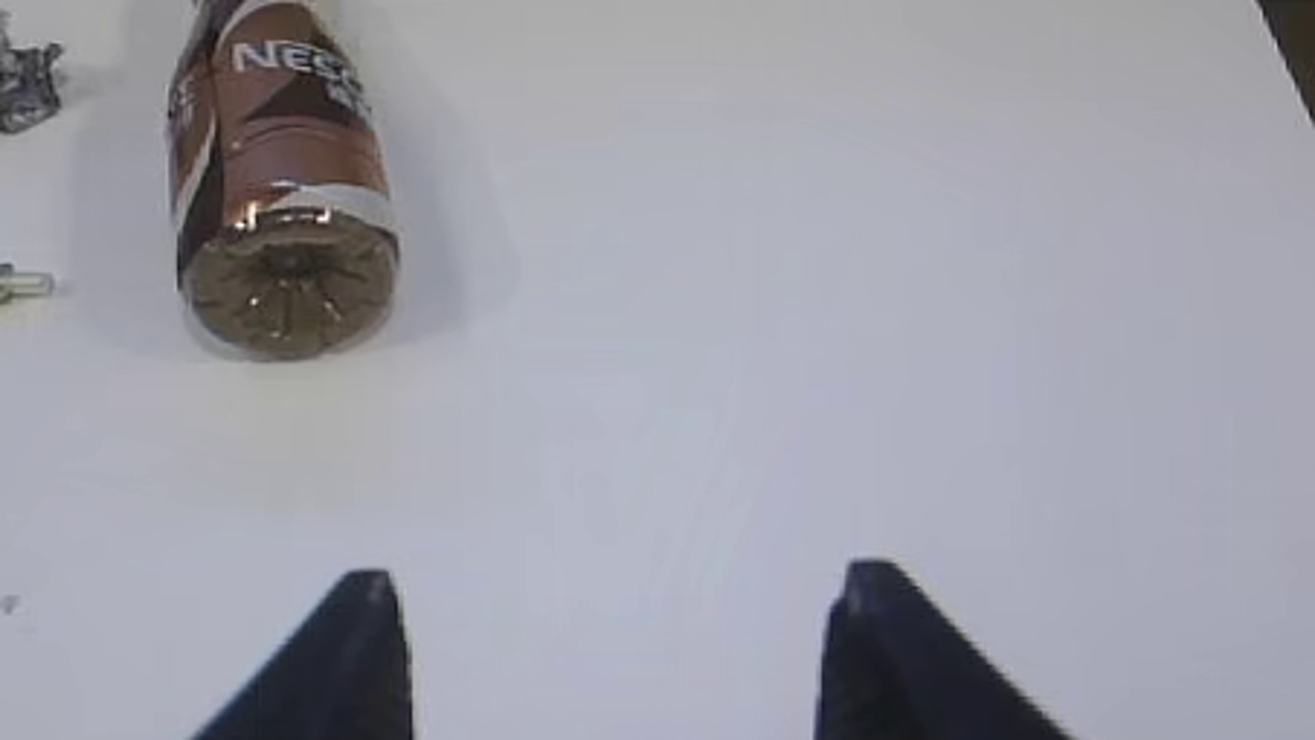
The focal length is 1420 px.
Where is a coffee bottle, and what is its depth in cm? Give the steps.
Position in the image: (280, 175)
Edge pixels: (170, 138), (369, 121)
Apparent size = sqrt((369 - 170)**2 + (138 - 121)**2) = 200 px
True size ~ 5.3 cm
Distance = focal length * true size / apparent size = 1420 * 5.3 / 200 = 37.6 cm
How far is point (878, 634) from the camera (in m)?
0.10
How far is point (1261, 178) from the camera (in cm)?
46.9
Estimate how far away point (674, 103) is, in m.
0.47
